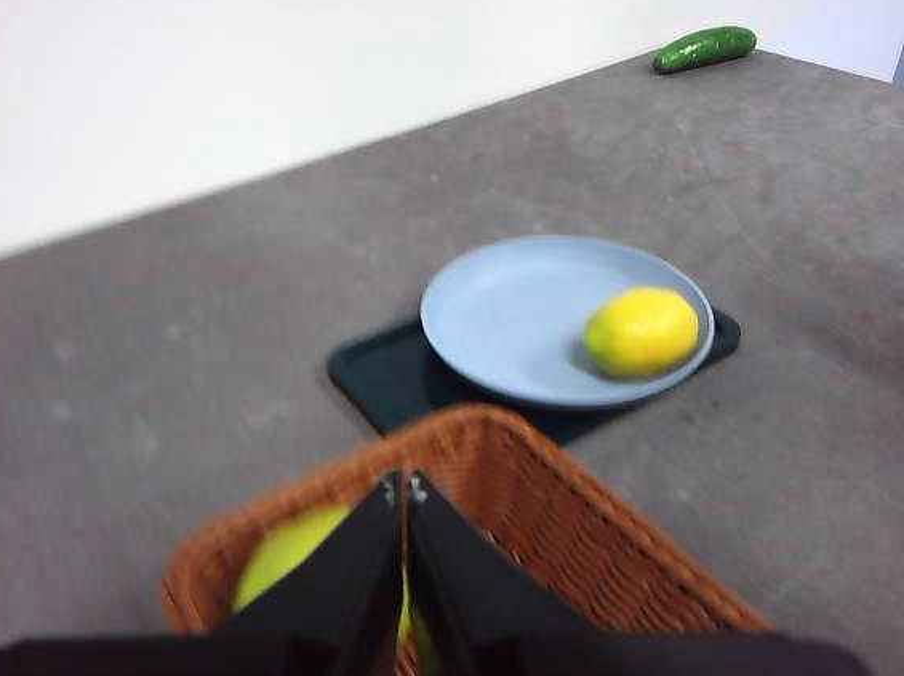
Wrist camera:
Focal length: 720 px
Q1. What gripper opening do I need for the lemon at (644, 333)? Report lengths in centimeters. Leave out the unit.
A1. 7.3

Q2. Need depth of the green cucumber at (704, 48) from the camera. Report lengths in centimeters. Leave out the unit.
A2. 96.6

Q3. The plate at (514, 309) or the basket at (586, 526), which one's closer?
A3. basket

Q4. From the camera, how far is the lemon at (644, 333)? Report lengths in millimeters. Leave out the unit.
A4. 459

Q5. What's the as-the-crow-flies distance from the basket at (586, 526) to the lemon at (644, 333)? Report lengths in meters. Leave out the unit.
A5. 0.162

